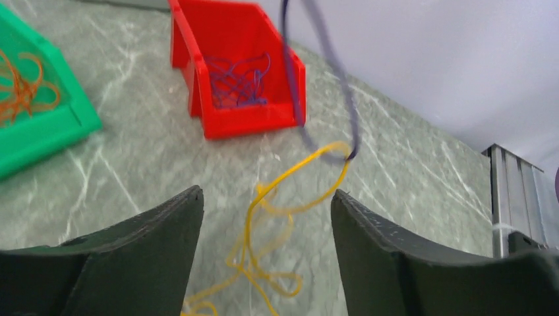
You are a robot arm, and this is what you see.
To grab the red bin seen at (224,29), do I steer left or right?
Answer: That's left.
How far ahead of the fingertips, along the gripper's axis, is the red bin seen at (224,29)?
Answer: Around 29.5 centimeters forward.
